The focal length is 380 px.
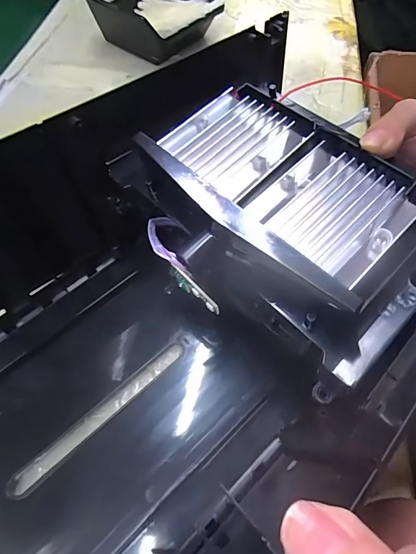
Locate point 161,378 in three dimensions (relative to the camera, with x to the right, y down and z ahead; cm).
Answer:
(-3.1, 6.8, 27.1)

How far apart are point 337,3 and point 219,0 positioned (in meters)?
0.203

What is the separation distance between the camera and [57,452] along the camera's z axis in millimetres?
255

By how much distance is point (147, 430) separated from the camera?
0.258 metres

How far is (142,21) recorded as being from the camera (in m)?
0.397

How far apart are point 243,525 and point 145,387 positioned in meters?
0.109

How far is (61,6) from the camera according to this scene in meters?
0.523

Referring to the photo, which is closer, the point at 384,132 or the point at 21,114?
the point at 384,132

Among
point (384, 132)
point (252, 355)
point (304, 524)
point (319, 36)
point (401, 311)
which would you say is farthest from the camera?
point (319, 36)

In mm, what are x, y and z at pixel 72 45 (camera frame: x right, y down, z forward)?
(-170, -295, 479)

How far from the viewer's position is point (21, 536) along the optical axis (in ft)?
0.766

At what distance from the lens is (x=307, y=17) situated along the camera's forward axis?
1.622 ft

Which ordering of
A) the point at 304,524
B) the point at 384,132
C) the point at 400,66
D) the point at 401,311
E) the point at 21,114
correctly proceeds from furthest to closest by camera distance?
the point at 400,66
the point at 21,114
the point at 384,132
the point at 401,311
the point at 304,524

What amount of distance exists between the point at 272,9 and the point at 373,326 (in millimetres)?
530

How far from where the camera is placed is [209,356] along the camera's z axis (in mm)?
266

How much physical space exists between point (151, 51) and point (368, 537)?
479 mm

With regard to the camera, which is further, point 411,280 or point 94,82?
point 94,82

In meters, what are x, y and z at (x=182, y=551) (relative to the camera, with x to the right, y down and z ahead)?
(-0.012, 0.143, 0.215)

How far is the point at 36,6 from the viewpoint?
61.8 cm

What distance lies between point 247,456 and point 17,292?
187 mm

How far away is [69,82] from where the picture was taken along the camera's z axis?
1.446ft

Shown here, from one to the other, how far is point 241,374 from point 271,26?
0.243m

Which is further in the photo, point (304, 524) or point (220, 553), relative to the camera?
point (220, 553)
